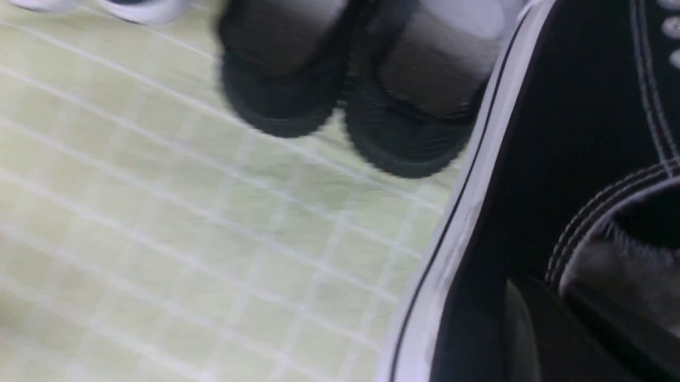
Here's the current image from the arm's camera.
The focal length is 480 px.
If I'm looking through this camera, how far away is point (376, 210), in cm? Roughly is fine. 38 cm.
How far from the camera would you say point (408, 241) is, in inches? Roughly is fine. Looks like 15 in.
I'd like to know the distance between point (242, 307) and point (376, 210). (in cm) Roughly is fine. Roughly 13 cm in a straight line.
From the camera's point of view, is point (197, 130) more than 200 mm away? Yes.
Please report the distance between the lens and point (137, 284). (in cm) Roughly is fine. Roughly 39 cm from the viewpoint.
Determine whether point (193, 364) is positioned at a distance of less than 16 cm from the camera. No.
